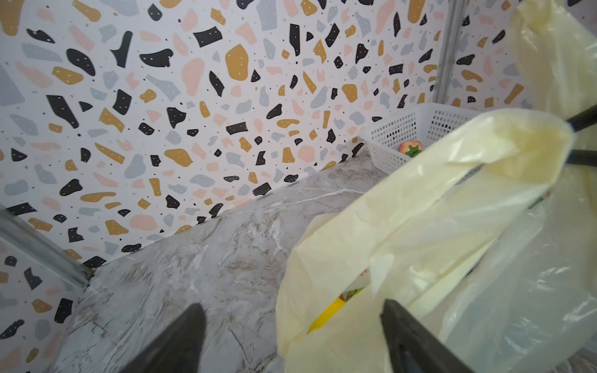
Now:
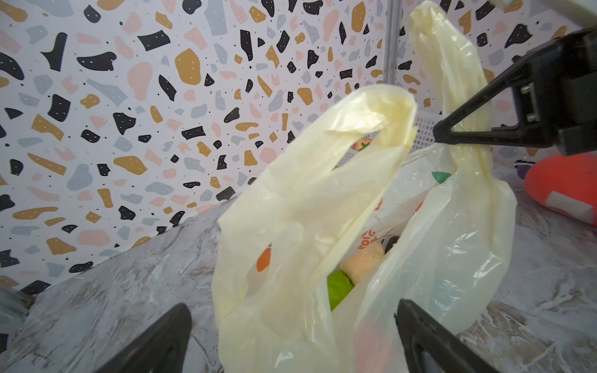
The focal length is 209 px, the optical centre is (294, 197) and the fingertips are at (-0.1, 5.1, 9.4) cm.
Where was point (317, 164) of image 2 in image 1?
[426, 196]
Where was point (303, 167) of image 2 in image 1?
[407, 198]
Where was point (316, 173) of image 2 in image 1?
[420, 204]
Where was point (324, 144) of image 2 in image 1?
[440, 176]
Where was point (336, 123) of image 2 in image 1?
[456, 152]
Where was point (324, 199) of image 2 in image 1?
[435, 237]
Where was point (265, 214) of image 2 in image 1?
[355, 246]
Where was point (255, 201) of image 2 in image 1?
[346, 233]
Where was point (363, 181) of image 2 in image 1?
[489, 221]
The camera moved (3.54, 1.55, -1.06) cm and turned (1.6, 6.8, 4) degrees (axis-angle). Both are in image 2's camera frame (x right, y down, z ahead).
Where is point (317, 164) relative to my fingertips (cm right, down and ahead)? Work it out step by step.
Match in image 1: (426, 196)
Lens distortion: small
Corrected for the turn = (426, 196) rotated by (-1.6, -6.8, -4) degrees = (393, 194)
Parallax in x = 393 - 317 = 76 px
Pixels from centre = 393 - 294 = 99 px
Depth = (focal length * move right - pixels from centre * move ahead) / parallax = (209 * 3.54 - 99 * (-1.06)) / 76 = (739.86 - (-104.94)) / 76 = 844.8 / 76 = 11.1 cm
Right of the camera ≈ 1.2 cm
Down from the camera ≈ -1.6 cm
From the fingertips = (right, down, depth) - fingertips = (1.2, -1.6, 11.1) - (-0.1, 5.1, 9.4) = (1.3, -6.7, 1.7) cm
Is that point where the fingertips would close? no
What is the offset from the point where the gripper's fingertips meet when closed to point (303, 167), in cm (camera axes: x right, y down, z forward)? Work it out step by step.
Match in image 1: (407, 198)
Lens distortion: small
Corrected for the turn = (407, 198) rotated by (-1.6, -6.8, -4) degrees = (377, 197)
Parallax in x = 377 - 303 = 74 px
Pixels from centre = 377 - 294 = 83 px
Depth = (focal length * move right - pixels from centre * move ahead) / parallax = (209 * 3.54 - 83 * (-1.06)) / 74 = (739.86 - (-87.98)) / 74 = 827.84 / 74 = 11.2 cm
Right of the camera = (x - centre x) * depth / focal length = (303 - 294) * 11.2 / 209 = 0.5 cm
Down from the camera = (y - centre y) * depth / focal length = (167 - 197) * 11.2 / 209 = -1.6 cm
From the fingertips = (right, down, depth) - fingertips = (0.5, -1.6, 11.2) - (-0.1, 5.1, 9.4) = (0.6, -6.7, 1.8) cm
Is that point where the fingertips would close? no
